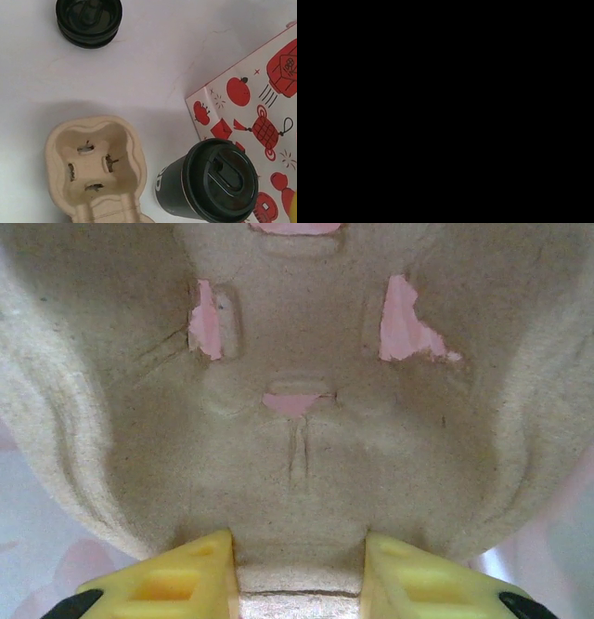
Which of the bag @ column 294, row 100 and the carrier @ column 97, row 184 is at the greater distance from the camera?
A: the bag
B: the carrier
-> B: the carrier
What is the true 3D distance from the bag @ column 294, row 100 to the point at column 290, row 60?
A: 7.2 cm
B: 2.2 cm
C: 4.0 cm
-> C: 4.0 cm
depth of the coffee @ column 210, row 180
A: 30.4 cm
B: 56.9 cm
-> A: 30.4 cm
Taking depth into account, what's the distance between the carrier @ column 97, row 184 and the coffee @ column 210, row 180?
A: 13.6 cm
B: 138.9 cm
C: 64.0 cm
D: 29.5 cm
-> A: 13.6 cm
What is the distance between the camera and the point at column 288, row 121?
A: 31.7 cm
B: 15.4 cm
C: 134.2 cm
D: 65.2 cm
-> A: 31.7 cm
